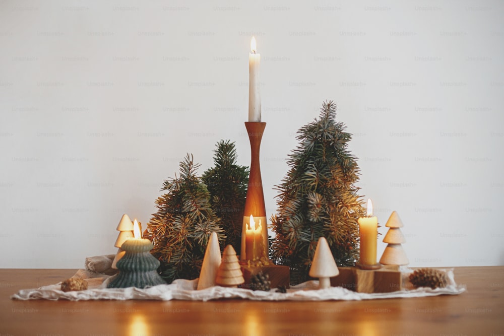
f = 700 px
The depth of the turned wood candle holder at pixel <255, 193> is 51.0 inches.
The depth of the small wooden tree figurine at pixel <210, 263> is 48.8 inches.
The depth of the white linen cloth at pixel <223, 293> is 46.7 inches.
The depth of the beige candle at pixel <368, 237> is 48.3 inches.
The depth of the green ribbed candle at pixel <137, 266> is 48.1 inches.
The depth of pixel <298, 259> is 51.3 inches.
